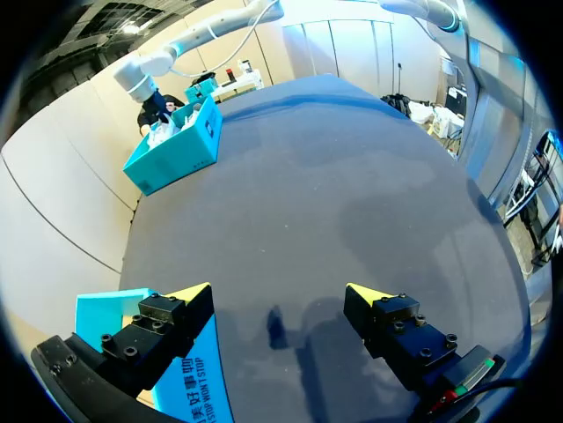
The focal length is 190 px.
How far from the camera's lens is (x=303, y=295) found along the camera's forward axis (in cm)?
25.6

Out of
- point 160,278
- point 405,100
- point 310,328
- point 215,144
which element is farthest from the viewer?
point 405,100

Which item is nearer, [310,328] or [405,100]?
[310,328]

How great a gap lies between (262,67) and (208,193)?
210.7 cm

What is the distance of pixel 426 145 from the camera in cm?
36.1

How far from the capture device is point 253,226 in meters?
0.349

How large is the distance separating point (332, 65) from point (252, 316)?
241.7 centimetres

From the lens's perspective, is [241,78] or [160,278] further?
[241,78]

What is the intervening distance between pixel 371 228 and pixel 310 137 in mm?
307

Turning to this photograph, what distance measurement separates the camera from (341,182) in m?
0.357

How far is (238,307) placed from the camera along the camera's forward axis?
0.266m

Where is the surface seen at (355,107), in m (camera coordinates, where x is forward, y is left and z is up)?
(0.529, -0.265, 0.376)

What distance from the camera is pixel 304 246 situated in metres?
0.301

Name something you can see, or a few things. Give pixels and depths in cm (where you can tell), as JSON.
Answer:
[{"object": "shoebox", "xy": [177, 150], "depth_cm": 44.3}, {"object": "empty box", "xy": [101, 308]}]

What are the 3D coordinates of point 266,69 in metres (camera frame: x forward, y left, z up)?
(1.701, 0.150, 1.741)

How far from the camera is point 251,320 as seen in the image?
0.250 metres

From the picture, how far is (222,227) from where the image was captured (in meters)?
0.365

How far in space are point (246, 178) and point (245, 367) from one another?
39.0 centimetres
